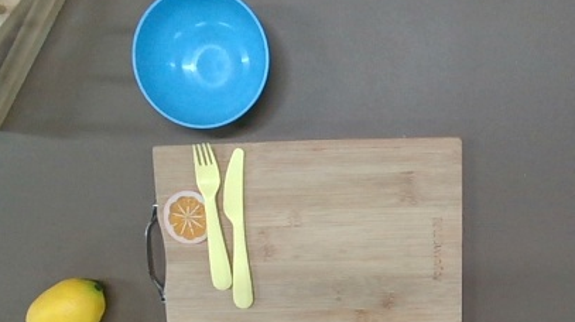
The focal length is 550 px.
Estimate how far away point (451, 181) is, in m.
0.576
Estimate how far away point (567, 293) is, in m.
0.604
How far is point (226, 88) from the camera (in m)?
0.566
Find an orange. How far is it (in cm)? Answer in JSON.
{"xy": [184, 209], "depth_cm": 58.8}
